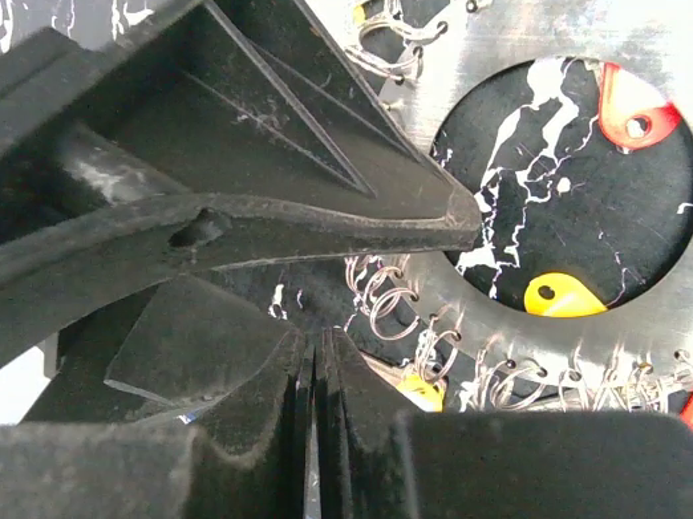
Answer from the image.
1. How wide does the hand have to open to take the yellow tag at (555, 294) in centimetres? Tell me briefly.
Roughly 1.5 cm.
